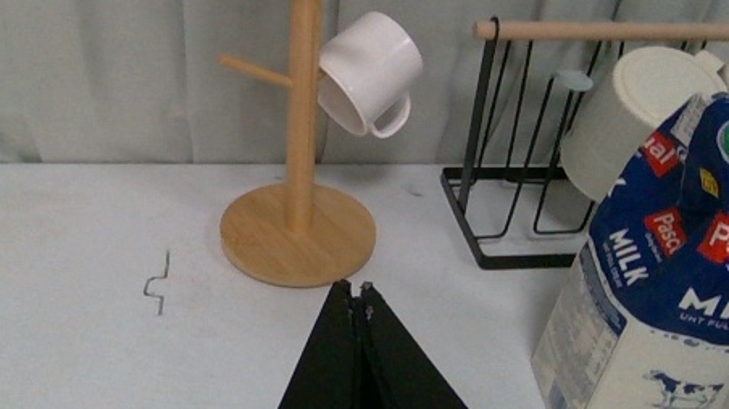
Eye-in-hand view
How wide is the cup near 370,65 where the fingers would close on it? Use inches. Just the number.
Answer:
3.4
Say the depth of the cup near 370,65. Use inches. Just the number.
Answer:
17.9
